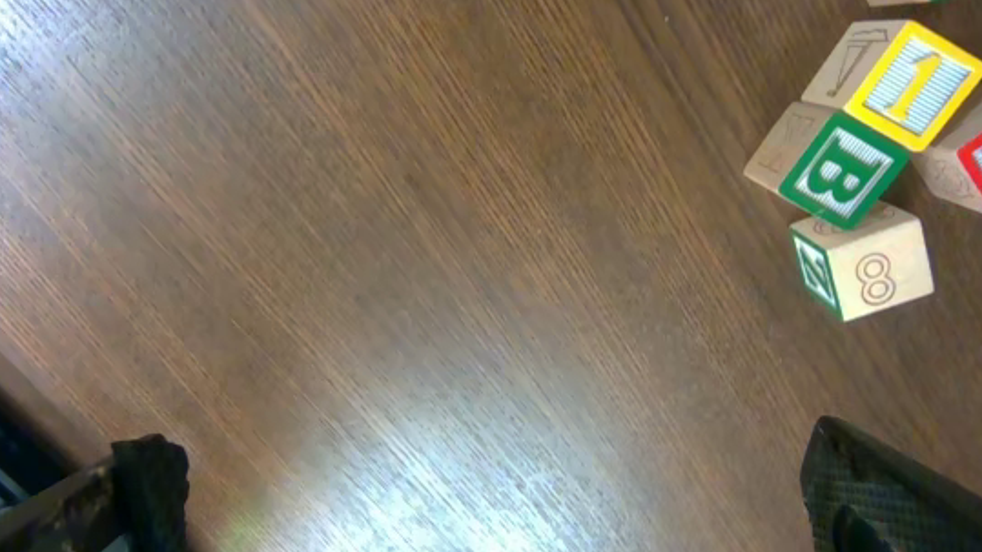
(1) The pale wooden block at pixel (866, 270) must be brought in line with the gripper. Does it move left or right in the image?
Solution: left
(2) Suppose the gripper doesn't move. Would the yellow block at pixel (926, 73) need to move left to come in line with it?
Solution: yes
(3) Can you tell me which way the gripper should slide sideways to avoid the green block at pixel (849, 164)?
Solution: left
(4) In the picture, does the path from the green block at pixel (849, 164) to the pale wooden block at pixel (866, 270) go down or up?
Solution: down
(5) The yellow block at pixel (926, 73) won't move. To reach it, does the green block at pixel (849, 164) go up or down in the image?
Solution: up
